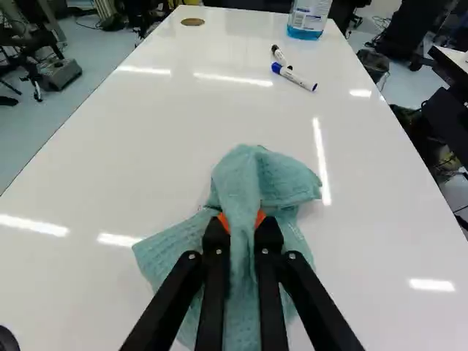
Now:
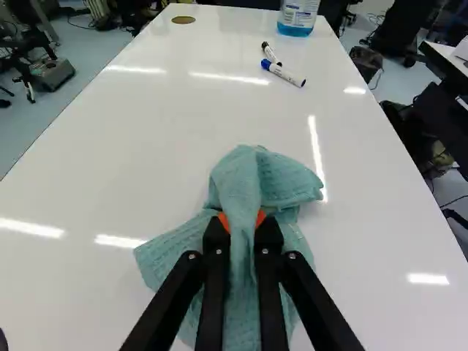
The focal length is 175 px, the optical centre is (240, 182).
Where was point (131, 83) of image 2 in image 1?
[143, 85]
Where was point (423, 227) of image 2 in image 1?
[438, 237]
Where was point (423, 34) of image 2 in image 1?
[430, 37]
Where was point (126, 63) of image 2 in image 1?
[136, 65]
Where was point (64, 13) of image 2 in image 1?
[72, 13]
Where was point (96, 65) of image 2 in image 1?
[102, 65]
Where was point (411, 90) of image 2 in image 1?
[416, 94]
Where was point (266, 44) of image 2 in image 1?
[276, 47]
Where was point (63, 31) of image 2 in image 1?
[70, 31]
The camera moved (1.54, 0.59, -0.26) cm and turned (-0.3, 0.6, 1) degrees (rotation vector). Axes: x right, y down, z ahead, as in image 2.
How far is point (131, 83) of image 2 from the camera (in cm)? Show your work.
In image 1: (143, 85)
Lens distortion: small
Corrected for the turn = (143, 85) rotated by (0.3, -0.6, -1) degrees = (139, 85)
Disparity in x = 139 - 131 = 8 px, too small to triangulate
Estimated depth ≈ 34.9 cm
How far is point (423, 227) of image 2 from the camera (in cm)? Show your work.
In image 1: (438, 237)
Lens distortion: too large to triangulate
Estimated depth ≈ 21.7 cm
